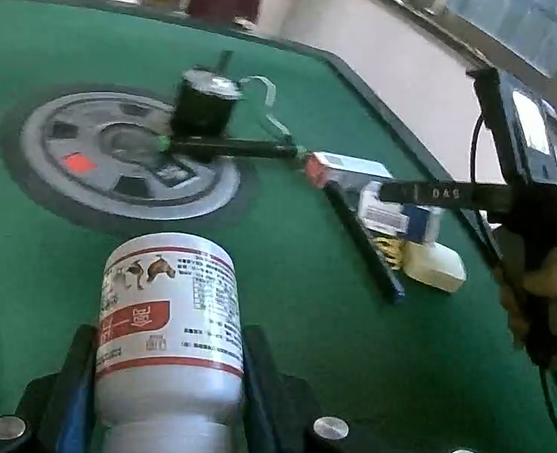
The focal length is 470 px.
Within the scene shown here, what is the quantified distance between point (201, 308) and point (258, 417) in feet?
0.094

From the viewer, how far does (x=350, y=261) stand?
0.385 meters

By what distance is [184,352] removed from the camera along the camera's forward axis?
0.312ft

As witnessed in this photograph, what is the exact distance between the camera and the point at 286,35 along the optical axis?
2.099 metres

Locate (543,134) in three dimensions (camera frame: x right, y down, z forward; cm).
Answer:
(19.5, -6.3, 29.0)

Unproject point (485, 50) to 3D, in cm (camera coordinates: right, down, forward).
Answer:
(70.2, -54.8, 132.4)

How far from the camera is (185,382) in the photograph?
0.299 feet

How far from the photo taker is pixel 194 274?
10.9 cm

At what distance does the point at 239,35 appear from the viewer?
743 millimetres

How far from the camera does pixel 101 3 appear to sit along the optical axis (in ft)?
2.119

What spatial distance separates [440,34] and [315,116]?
41.77 inches

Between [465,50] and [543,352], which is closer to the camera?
[543,352]

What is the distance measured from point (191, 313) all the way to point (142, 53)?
20.48 inches

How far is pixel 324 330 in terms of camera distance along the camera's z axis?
1.021ft

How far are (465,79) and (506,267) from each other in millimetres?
1214

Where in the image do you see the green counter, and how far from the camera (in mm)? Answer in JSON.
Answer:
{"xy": [10, 75], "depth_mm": 388}

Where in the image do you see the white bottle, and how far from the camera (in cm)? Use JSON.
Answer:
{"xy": [168, 331], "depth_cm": 9.7}

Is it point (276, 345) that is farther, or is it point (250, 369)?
point (276, 345)

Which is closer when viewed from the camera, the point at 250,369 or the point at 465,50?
the point at 250,369
